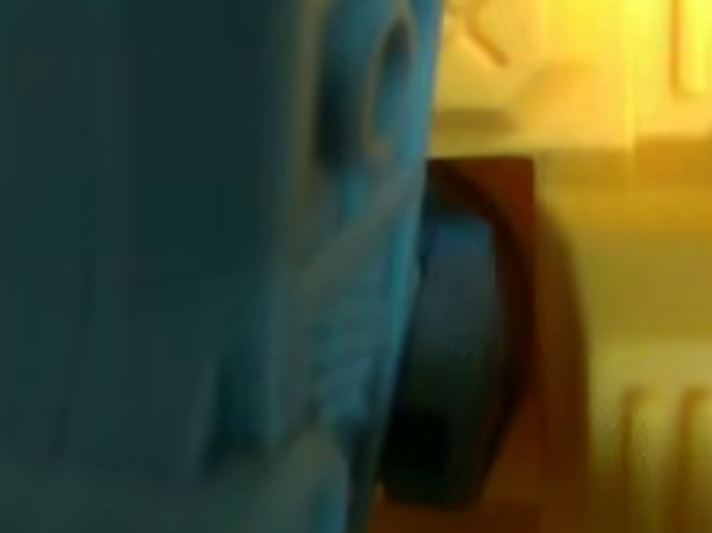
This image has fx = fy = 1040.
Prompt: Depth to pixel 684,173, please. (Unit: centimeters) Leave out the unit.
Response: 6.3

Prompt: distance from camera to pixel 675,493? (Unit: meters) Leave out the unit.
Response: 0.063

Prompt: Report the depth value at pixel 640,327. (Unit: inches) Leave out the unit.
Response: 2.4

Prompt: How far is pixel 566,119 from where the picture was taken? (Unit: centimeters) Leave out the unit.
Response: 6.3

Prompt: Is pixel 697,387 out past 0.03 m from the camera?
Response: Yes

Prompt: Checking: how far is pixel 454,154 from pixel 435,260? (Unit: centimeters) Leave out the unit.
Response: 0.7

